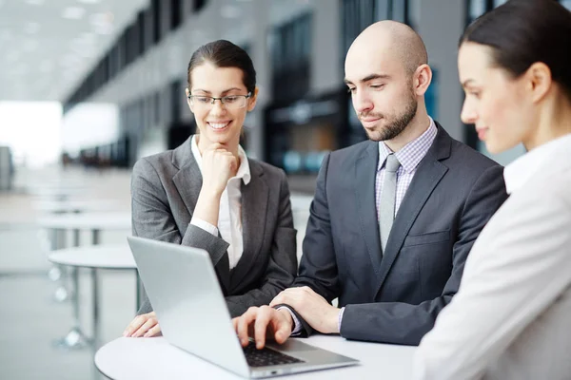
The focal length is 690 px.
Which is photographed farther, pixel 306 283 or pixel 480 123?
pixel 306 283

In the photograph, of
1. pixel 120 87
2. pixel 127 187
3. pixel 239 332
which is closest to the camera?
pixel 239 332

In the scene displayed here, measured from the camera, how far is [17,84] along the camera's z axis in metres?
35.5

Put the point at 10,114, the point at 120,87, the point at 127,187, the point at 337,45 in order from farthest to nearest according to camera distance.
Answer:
the point at 10,114 → the point at 120,87 → the point at 127,187 → the point at 337,45

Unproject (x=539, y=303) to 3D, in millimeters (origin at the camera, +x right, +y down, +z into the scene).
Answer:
(407, 183, 1112)

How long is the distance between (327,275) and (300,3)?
8.49m

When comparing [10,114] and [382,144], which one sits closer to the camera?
[382,144]

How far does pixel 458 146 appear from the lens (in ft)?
6.57

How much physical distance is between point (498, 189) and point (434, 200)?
17 centimetres

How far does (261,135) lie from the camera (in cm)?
1211

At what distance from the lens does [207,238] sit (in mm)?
2004

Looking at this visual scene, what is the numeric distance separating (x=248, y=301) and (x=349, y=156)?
551 mm

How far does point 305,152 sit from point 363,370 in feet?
28.8

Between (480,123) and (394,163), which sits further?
(394,163)

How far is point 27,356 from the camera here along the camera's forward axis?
4.59 m

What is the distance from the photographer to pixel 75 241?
21.7 ft

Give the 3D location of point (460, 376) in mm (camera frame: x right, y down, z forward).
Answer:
(294, 315, 1165)

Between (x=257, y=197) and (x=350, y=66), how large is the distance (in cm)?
60

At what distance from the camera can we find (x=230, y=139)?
7.52ft

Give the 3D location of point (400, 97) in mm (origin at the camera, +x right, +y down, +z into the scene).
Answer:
(324, -262, 1956)

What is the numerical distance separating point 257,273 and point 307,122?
25.0 ft

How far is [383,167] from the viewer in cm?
207

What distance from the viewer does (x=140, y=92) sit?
75.2 feet
